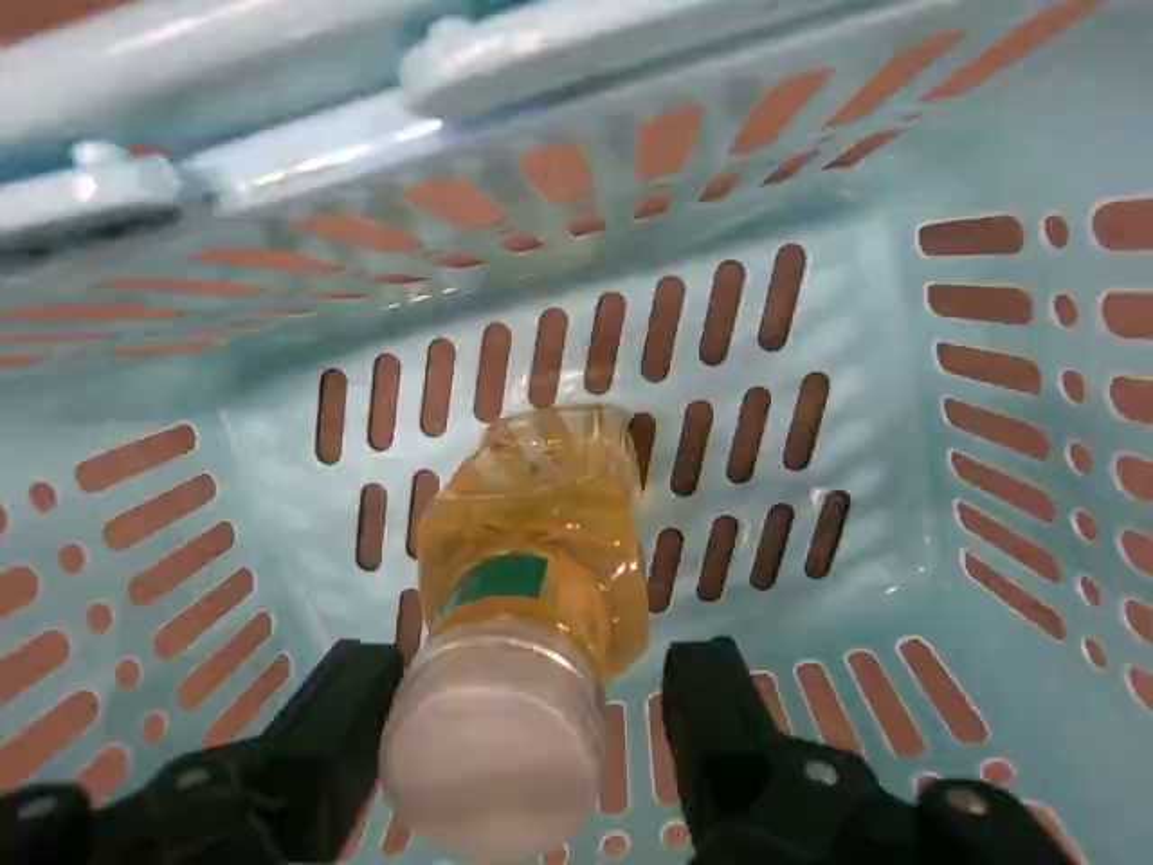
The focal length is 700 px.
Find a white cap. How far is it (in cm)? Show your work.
Pixel: (494, 730)
Edges: (382, 740), (600, 740)
Apparent size = 600 − 382 = 218 px
Physical size ≈ 3.7 cm
Depth = focal length × physical size ÷ apparent size = 700 × 3.7 ÷ 218 = 11.9 cm
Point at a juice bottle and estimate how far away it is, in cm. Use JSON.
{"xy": [570, 539], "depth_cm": 17.0}
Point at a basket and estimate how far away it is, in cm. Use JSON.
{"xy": [842, 244], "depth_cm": 24.3}
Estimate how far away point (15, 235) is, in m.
0.086
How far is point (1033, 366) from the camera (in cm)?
18.4
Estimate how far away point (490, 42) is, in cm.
7.4
